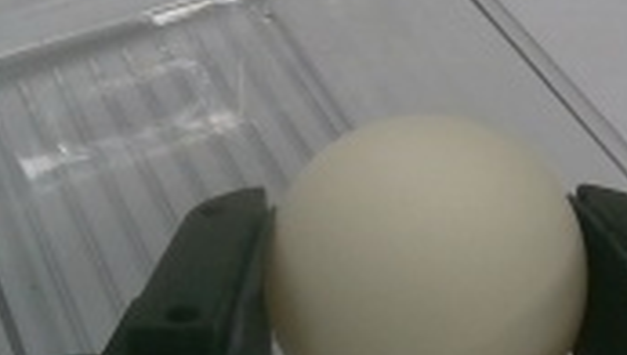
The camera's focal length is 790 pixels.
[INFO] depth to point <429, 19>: 25 centimetres
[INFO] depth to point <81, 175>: 21 centimetres
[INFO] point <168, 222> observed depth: 20 centimetres
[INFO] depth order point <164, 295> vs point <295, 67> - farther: point <295, 67>
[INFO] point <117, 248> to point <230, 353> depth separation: 12 centimetres
